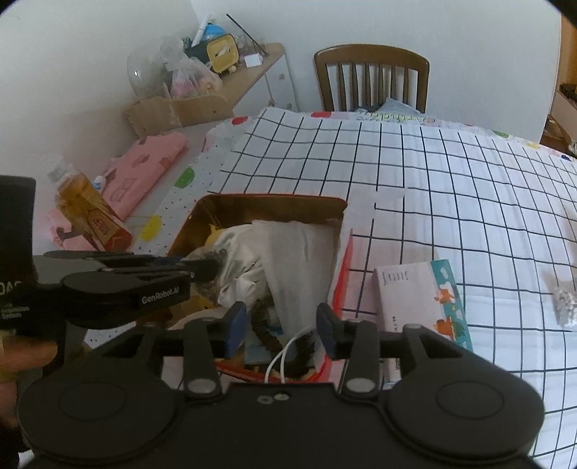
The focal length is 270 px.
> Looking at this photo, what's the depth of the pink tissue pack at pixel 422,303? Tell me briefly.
That's 8.7 inches.
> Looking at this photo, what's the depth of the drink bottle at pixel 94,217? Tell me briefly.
That's 12.7 inches.
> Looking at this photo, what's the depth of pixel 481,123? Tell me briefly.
That's 35.1 inches.
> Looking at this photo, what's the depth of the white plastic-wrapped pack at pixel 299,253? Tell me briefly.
That's 9.4 inches.
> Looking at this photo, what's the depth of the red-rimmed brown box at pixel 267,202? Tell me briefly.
That's 12.0 inches.
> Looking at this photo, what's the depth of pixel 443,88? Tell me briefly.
That's 33.5 inches.
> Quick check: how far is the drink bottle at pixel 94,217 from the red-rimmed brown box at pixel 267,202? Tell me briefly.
approx 10.2 inches
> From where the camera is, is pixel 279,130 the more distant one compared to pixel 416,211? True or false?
true
